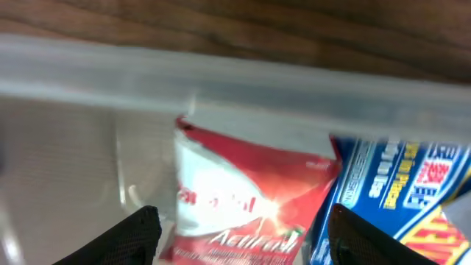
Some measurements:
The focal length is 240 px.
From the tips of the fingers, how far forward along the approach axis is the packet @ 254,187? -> 6 mm
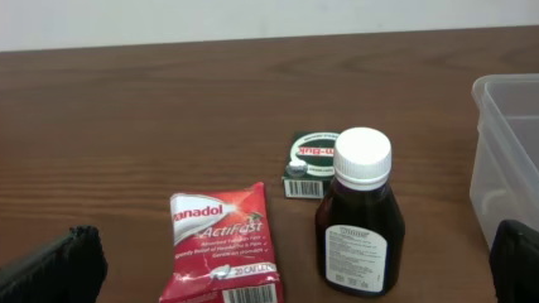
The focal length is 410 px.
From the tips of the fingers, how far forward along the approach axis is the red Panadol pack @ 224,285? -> 94 mm
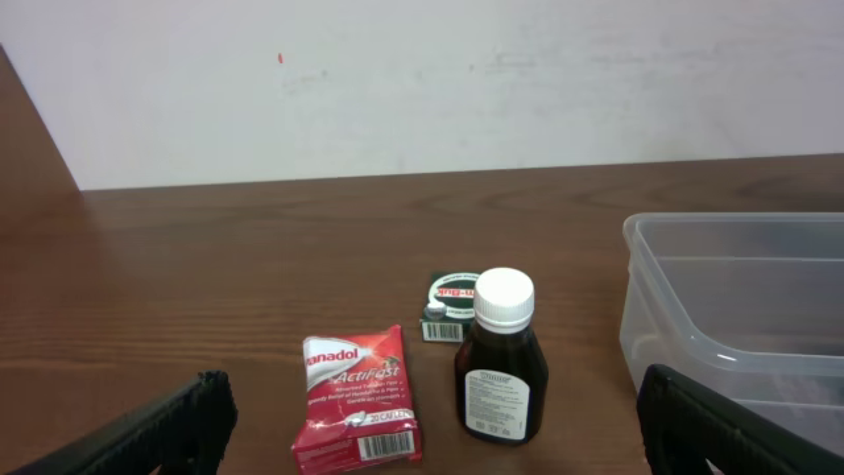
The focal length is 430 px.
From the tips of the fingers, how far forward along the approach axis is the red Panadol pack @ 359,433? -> 94 mm
